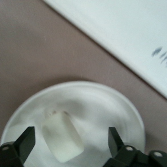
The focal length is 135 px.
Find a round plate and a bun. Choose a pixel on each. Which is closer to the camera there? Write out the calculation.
Round plate: pixel (106, 108), depth ≈ 19.4 cm
Bun: pixel (62, 137), depth ≈ 16.5 cm
Compare the depths: 16.5 < 19.4
Answer: bun
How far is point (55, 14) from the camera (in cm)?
16.5
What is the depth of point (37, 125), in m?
0.185
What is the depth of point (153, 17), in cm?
18.0
